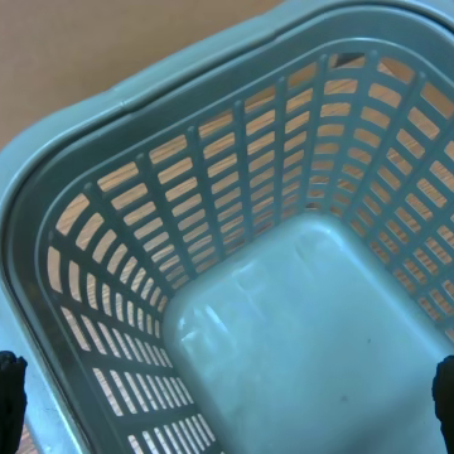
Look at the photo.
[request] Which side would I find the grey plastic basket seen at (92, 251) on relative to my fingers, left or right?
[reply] left
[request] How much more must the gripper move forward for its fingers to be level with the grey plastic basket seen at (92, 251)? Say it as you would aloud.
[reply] one hundred forty-six millimetres
